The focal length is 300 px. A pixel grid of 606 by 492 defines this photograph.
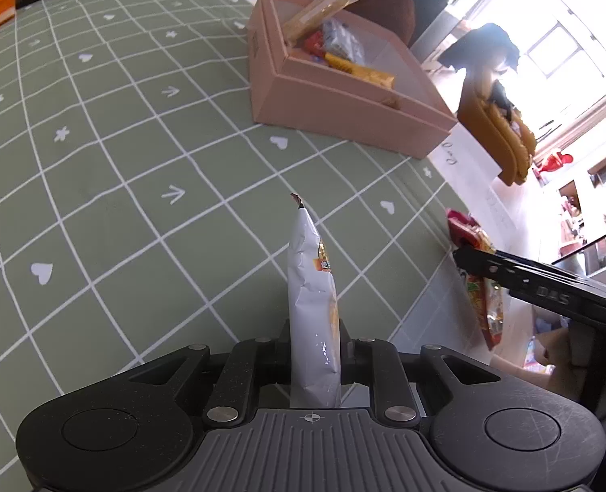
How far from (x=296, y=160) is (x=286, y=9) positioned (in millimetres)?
234

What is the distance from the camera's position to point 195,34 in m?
0.267

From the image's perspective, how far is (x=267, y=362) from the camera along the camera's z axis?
94 millimetres

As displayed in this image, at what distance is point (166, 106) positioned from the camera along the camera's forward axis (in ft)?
0.691

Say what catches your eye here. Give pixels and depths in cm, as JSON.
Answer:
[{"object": "white rice-cracker packet", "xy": [311, 302], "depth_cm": 10.4}]

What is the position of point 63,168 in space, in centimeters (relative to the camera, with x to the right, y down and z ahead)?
(-16.5, -5.4, 15.4)

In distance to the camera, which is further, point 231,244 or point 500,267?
point 500,267

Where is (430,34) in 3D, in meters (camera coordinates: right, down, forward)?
(0.841, -1.433, 1.519)

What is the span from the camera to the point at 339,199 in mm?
240

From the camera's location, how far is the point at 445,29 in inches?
61.09

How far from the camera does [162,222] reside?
0.563 feet

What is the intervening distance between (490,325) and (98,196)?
0.319 meters

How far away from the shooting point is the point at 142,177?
17.8cm

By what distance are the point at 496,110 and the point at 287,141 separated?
183.2 cm

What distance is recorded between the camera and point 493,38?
1216 millimetres

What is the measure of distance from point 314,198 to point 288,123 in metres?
0.074

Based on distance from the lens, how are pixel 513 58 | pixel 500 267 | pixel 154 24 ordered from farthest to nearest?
pixel 513 58 > pixel 154 24 > pixel 500 267

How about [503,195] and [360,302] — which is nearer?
[360,302]
